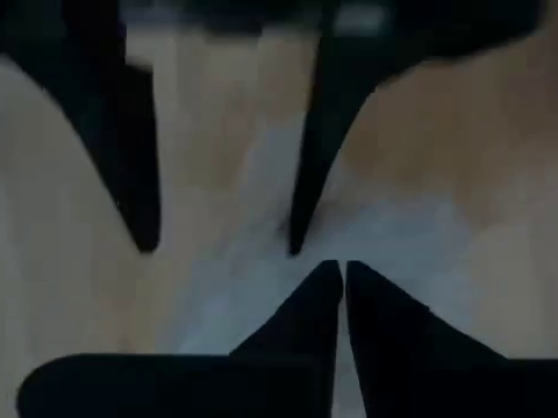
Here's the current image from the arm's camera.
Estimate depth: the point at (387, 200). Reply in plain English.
9.9 inches or so.
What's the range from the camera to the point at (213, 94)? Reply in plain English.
Looks like 10.4 inches.
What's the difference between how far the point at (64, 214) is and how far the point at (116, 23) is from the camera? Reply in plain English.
Close to 5.3 inches.
